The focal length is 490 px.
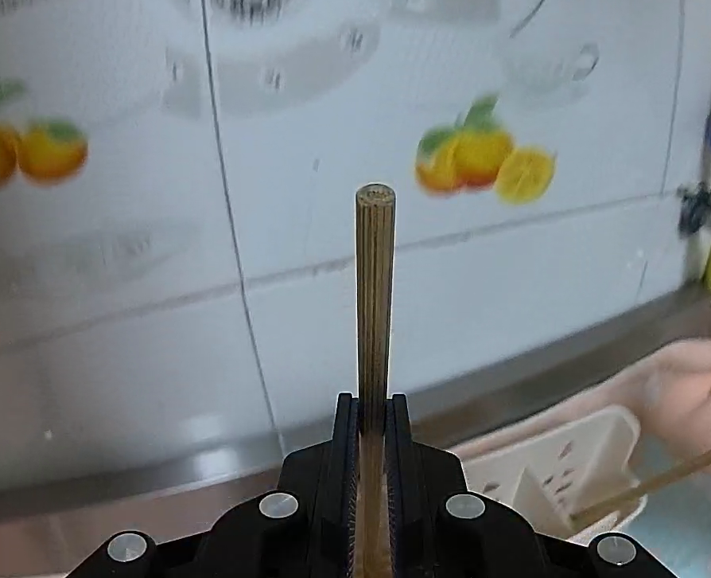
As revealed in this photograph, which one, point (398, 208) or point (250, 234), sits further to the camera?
point (398, 208)

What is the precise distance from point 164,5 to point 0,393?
0.224 meters

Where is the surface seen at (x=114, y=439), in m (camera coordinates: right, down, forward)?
(-0.150, 0.092, 0.267)

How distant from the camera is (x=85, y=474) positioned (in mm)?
270

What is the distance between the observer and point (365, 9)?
20.3 centimetres

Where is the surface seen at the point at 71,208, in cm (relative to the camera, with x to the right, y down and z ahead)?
(-13.2, -3.7, 19.8)

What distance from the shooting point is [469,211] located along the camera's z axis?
0.919 ft

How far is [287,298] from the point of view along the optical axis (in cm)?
26.5

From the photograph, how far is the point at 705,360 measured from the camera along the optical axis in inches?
16.28

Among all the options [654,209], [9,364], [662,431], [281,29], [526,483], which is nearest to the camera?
[281,29]

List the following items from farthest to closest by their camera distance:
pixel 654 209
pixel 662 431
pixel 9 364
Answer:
pixel 662 431 > pixel 654 209 > pixel 9 364

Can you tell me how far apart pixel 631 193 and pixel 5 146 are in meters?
0.399

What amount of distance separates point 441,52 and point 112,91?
15.9 cm

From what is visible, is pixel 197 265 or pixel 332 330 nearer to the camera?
pixel 197 265

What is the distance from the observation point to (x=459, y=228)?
284mm

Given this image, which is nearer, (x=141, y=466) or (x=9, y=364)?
(x=9, y=364)

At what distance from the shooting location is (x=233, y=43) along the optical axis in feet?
0.627

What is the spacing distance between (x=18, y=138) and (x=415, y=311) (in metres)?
0.241

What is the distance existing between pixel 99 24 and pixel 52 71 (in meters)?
0.029

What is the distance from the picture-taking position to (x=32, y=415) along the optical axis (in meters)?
0.238

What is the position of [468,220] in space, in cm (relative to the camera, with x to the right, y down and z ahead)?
(6.6, -4.0, 28.3)

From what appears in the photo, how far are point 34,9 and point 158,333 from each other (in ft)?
0.569

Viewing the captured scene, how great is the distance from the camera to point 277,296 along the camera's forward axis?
26.2 centimetres
